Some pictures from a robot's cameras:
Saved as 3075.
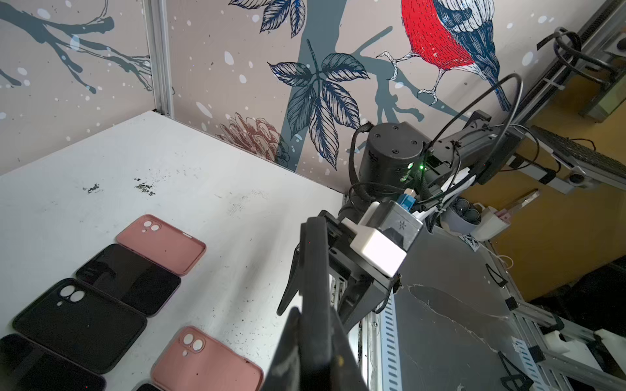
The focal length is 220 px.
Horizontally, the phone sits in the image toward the left.
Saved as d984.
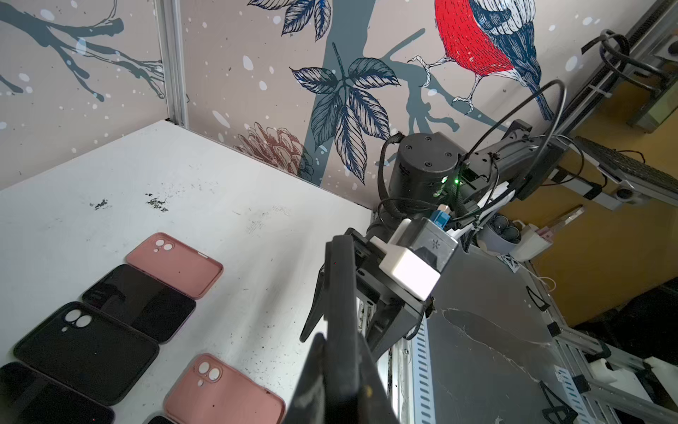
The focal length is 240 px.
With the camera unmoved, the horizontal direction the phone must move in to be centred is right.
